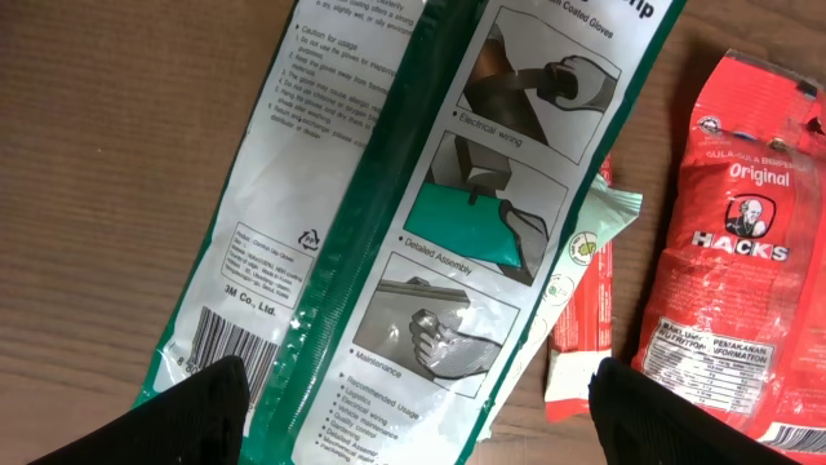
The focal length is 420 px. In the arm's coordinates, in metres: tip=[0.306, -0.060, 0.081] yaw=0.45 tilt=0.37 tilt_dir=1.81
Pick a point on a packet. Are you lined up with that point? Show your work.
Packet: pixel (732, 346)
Where the gripper would land: (400, 309)
Error right in the image ≈ 0.133 m
Error up in the image ≈ -0.017 m
Image right, in the arm's axes = (cos(yaw), sin(yaw)) = (cos(0.45), sin(0.45)) = (0.900, 0.435)
Image up, in the arm's axes = (-sin(yaw), cos(yaw)) = (-0.435, 0.900)
Move = error right · image right + error up · image up = 0.133 · (0.900, 0.435) + (-0.017) · (-0.435, 0.900) = (0.127, 0.043) m
Target = tip + move = (0.306, -0.060) + (0.127, 0.043) = (0.433, -0.017) m
Distance to move = √(0.127² + 0.043²) = 0.134 m
Lined up (within 0.02 m)? 0.134 ≥ 0.02, so no
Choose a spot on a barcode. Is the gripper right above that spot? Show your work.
Barcode: pixel (222, 337)
Where the gripper would land: (400, 309)
Error right in the image ≈ -0.070 m
Error up in the image ≈ -0.016 m
Image right, in the arm's axes = (cos(yaw), sin(yaw)) = (cos(0.45), sin(0.45)) = (0.900, 0.435)
Image up, in the arm's axes = (-sin(yaw), cos(yaw)) = (-0.435, 0.900)
Move = error right · image right + error up · image up = -0.070 · (0.900, 0.435) + (-0.016) · (-0.435, 0.900) = (-0.056, -0.045) m
Target = tip + move = (0.306, -0.060) + (-0.056, -0.045) = (0.250, -0.105) m
Distance to move = √((-0.056)² + (-0.045)²) = 0.072 m
Lined up (within 0.02 m)? 0.072 ≥ 0.02, so no
